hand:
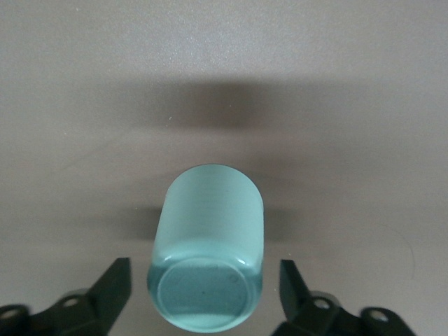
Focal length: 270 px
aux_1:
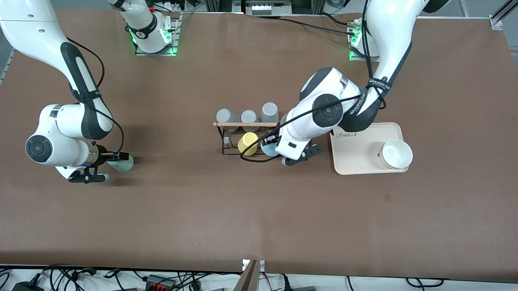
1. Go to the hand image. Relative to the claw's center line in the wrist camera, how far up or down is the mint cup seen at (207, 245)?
Up: 2.9 cm
